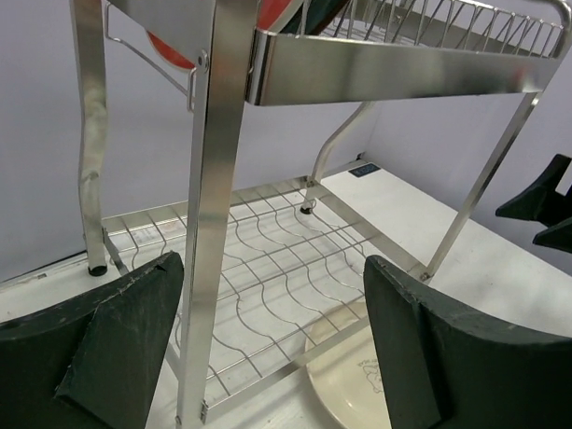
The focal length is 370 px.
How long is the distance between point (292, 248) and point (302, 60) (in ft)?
1.563

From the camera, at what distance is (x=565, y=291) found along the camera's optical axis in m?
0.683

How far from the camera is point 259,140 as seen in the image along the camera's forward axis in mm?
687

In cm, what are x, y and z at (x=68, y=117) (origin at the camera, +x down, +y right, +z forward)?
(-11.3, -25.3, 42.2)

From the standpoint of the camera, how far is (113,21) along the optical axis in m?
0.413

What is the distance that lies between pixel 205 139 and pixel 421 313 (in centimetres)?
11.2

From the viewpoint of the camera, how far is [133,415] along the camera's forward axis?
103 mm

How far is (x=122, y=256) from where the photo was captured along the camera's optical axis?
1.698 feet

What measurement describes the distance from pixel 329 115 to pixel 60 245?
1.860ft

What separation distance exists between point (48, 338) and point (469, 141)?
3.018ft

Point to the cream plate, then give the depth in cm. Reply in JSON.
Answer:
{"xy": [361, 390], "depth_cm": 42.5}

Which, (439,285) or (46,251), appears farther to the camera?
(439,285)

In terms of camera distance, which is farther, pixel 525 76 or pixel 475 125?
pixel 475 125

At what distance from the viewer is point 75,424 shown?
0.078m

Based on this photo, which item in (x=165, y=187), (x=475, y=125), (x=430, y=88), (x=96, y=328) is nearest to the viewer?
(x=96, y=328)

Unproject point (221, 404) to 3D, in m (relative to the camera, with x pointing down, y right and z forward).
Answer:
(0.166, -0.056, 0.314)

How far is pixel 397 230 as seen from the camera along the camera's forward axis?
734 mm

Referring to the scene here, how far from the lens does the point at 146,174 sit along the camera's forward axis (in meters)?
0.557
